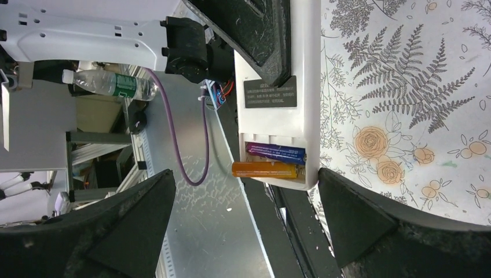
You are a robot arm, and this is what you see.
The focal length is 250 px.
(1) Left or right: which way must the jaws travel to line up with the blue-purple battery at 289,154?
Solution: Right
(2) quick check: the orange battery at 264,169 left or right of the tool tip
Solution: Right
